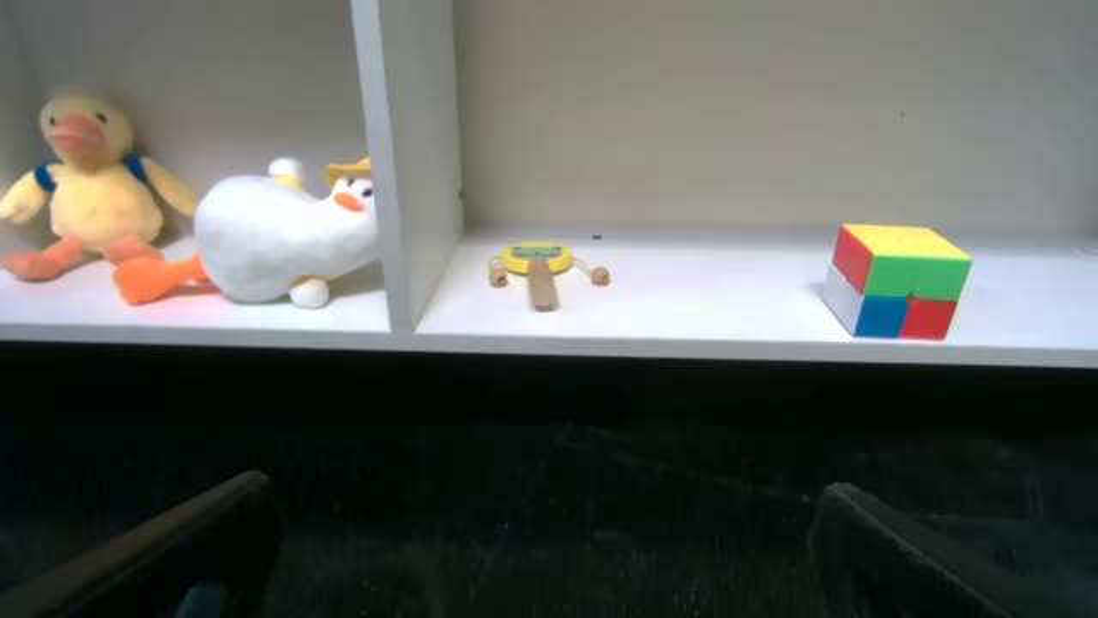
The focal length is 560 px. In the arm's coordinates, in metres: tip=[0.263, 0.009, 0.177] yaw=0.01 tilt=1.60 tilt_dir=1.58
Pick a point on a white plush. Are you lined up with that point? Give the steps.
White plush: at (283, 241)
Spot straight below the gripper: below the image
Gap right in the image ≈ -0.154 m
Gap up in the image ≈ 0.226 m
Image right, in the arm's axes = (cos(yaw), sin(yaw)) = (cos(0.01), sin(0.01)) = (1.000, 0.010)
Image up, in the arm's axes = (-sin(yaw), cos(yaw)) = (-0.010, 1.000)
Move = gap right · image right + gap up · image up = -0.154 · (1.000, 0.010) + 0.226 · (-0.010, 1.000) = (-0.156, 0.224) m
Target = tip + move = (0.263, 0.009) + (-0.156, 0.224) = (0.107, 0.233) m
Distance to move = √((-0.156)² + 0.224²) = 0.273 m
Lined up (within 0.02 m)? 0.273 ≥ 0.02, so no
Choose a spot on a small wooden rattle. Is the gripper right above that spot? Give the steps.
Small wooden rattle: at (542, 266)
Spot straight below the gripper: below the image
Gap right in the image ≈ -0.009 m
Gap up in the image ≈ 0.281 m
Image right, in the arm's axes = (cos(yaw), sin(yaw)) = (cos(0.01), sin(0.01)) = (1.000, 0.010)
Image up, in the arm's axes = (-sin(yaw), cos(yaw)) = (-0.010, 1.000)
Move = gap right · image right + gap up · image up = -0.009 · (1.000, 0.010) + 0.281 · (-0.010, 1.000) = (-0.012, 0.281) m
Target = tip + move = (0.263, 0.009) + (-0.012, 0.281) = (0.251, 0.290) m
Distance to move = √((-0.012)² + 0.281²) = 0.281 m
Lined up (within 0.02 m)? 0.281 ≥ 0.02, so no
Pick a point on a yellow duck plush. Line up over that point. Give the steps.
Yellow duck plush: at (83, 186)
Spot straight below the gripper: below the image
Gap right in the image ≈ -0.321 m
Gap up in the image ≈ 0.298 m
Image right, in the arm's axes = (cos(yaw), sin(yaw)) = (cos(0.01), sin(0.01)) = (1.000, 0.010)
Image up, in the arm's axes = (-sin(yaw), cos(yaw)) = (-0.010, 1.000)
Move = gap right · image right + gap up · image up = -0.321 · (1.000, 0.010) + 0.298 · (-0.010, 1.000) = (-0.324, 0.295) m
Target = tip + move = (0.263, 0.009) + (-0.324, 0.295) = (-0.061, 0.304) m
Distance to move = √((-0.324)² + 0.295²) = 0.438 m
Lined up before moving (within 0.02 m)? 0.438 ≥ 0.02, so no
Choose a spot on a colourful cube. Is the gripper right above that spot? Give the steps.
Colourful cube: at (901, 280)
Spot straight below the gripper: below the image
Gap right in the image ≈ 0.184 m
Gap up in the image ≈ 0.202 m
Image right, in the arm's axes = (cos(yaw), sin(yaw)) = (cos(0.01), sin(0.01)) = (1.000, 0.010)
Image up, in the arm's axes = (-sin(yaw), cos(yaw)) = (-0.010, 1.000)
Move = gap right · image right + gap up · image up = 0.184 · (1.000, 0.010) + 0.202 · (-0.010, 1.000) = (0.182, 0.204) m
Target = tip + move = (0.263, 0.009) + (0.182, 0.204) = (0.445, 0.213) m
Distance to move = √(0.182² + 0.204²) = 0.273 m
Lined up (within 0.02 m)? 0.273 ≥ 0.02, so no
